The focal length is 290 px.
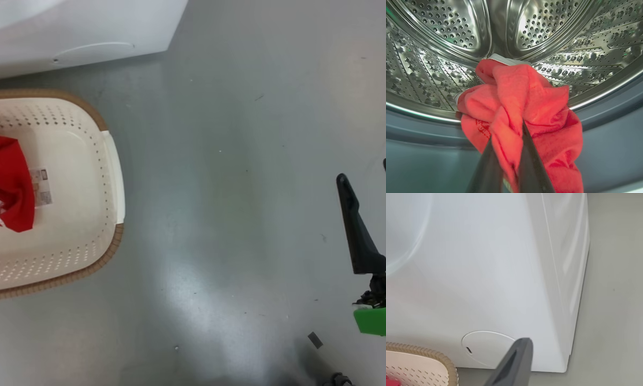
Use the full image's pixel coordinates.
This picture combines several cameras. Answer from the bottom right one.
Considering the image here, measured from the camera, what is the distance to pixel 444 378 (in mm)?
454

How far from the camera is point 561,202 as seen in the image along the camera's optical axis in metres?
0.431

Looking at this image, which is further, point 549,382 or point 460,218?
point 549,382

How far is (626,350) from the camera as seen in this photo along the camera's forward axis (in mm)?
504

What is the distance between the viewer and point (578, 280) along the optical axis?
1.956ft

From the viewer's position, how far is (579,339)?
553 mm

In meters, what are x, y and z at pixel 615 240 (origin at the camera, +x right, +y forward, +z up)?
(0.281, 0.786, 0.140)

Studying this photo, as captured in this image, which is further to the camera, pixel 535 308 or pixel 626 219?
pixel 626 219

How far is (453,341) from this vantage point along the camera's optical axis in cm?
48.2

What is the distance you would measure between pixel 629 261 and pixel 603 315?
20.3 cm

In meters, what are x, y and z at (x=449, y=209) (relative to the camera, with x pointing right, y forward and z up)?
(-0.063, 0.317, 0.079)

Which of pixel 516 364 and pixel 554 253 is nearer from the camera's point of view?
pixel 516 364

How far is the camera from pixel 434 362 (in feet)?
1.426

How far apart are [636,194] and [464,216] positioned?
85.2 cm

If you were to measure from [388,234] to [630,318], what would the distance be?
440 millimetres

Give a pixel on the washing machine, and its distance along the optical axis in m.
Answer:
(487,238), 0.328 m

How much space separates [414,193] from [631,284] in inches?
19.24

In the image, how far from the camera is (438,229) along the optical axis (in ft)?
1.111
